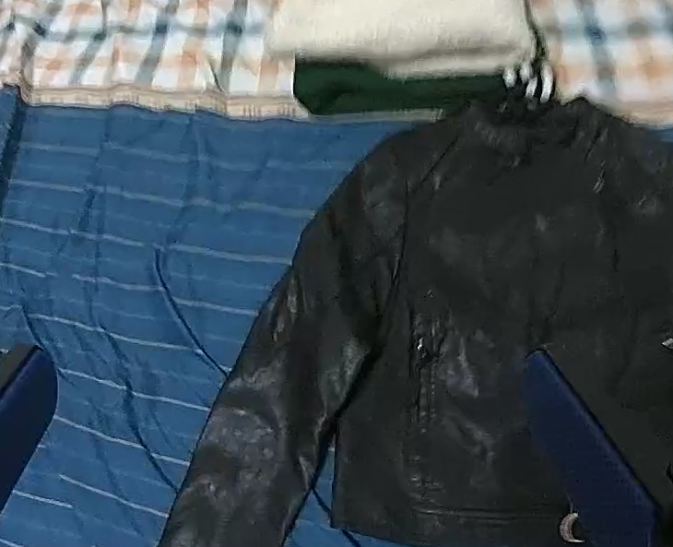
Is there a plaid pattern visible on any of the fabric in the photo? Yes, a plaid pattern is visible on the fabric along the top of the photo.
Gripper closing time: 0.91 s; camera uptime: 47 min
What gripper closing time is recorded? The recorded gripper closing time is 0.91 s.
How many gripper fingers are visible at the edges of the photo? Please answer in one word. Two
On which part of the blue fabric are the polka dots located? It has stripes, not polka dots.
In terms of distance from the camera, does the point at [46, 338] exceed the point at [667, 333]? Yes.
